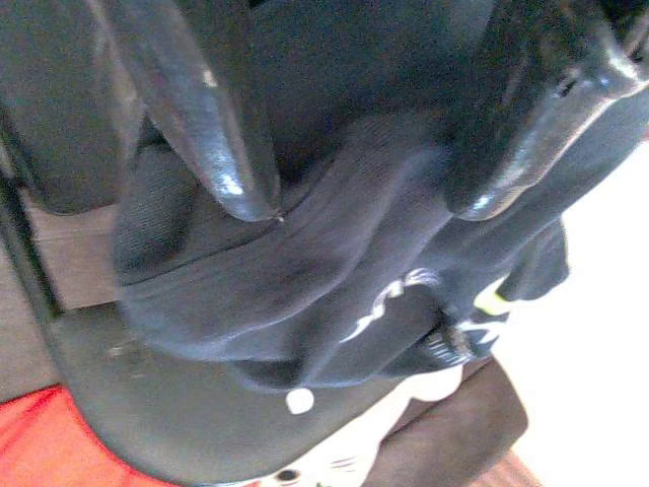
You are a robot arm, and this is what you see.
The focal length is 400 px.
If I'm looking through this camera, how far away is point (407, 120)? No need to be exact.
95 millimetres
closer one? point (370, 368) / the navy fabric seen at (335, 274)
the navy fabric seen at (335, 274)
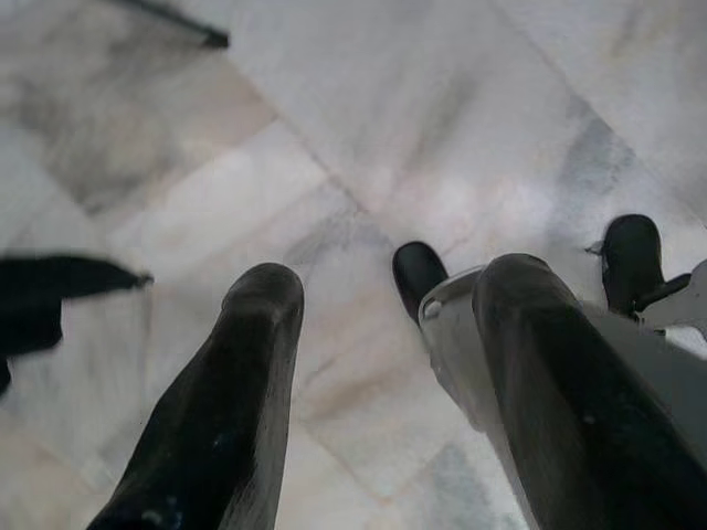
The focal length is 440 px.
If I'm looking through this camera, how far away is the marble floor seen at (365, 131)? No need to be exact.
613 millimetres
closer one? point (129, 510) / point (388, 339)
point (129, 510)
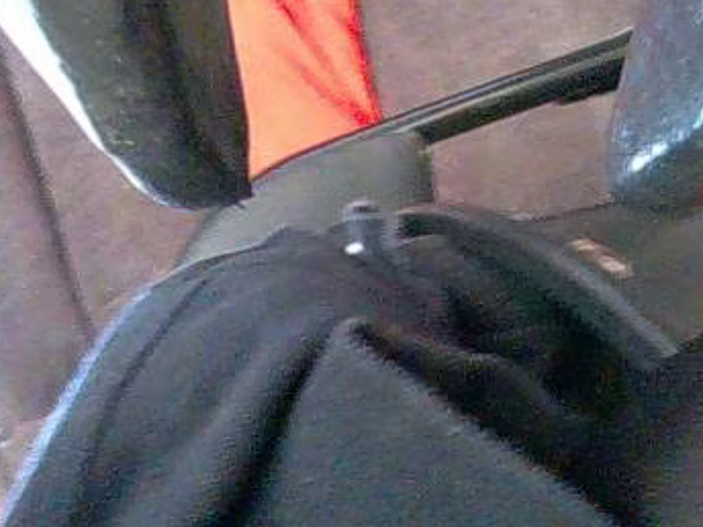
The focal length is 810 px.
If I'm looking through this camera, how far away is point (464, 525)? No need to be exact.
78 millimetres
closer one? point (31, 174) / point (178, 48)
point (178, 48)
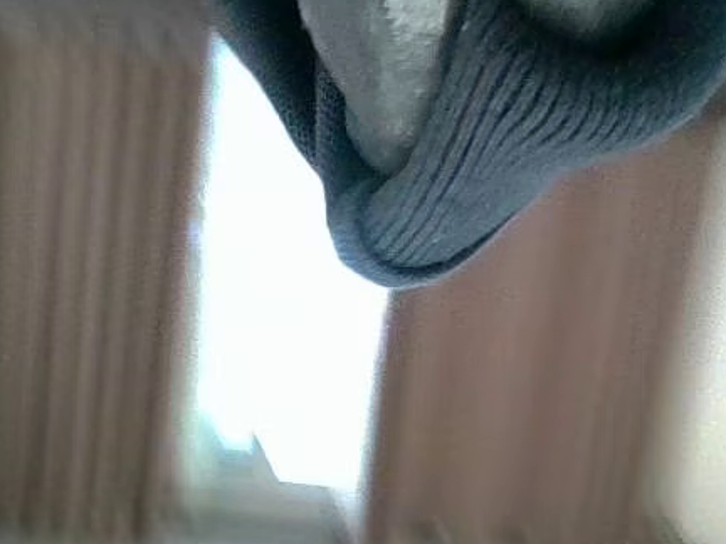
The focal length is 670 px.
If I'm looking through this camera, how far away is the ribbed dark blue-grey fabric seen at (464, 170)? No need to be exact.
63 millimetres
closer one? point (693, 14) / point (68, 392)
point (693, 14)
